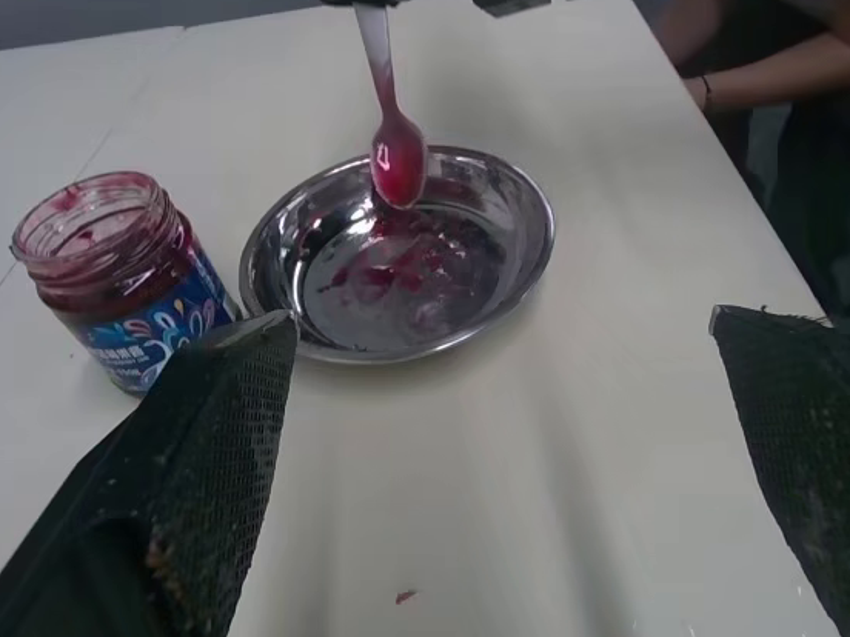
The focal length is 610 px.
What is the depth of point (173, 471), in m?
0.060
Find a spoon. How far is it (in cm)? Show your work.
Position in the image: (398, 156)
Edges: (383, 8), (404, 207)
Size in the image = √((404 − 383)² + (207 − 8)²) = 200 px
True size ≈ 8.5 cm
Distance from the camera = focal length × true size ÷ size in the image = 610 × 8.5 ÷ 200 = 25.9 cm
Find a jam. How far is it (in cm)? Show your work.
Position in the image: (113, 257)
Edges: (63, 321), (187, 220)
Size in the image = √((187 − 63)² + (321 − 220)²) = 160 px
True size ≈ 5.4 cm
Distance from the camera = focal length × true size ÷ size in the image = 610 × 5.4 ÷ 160 = 20.6 cm
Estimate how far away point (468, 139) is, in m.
0.358
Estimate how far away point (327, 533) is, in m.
0.201
